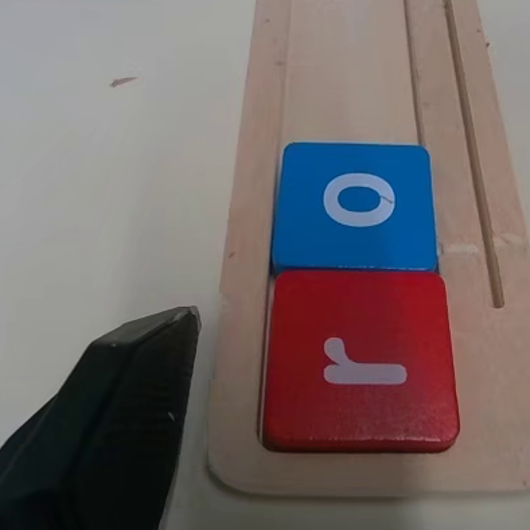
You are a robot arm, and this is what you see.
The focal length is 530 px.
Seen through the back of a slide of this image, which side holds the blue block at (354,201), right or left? Left
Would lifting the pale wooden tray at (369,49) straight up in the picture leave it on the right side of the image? Yes
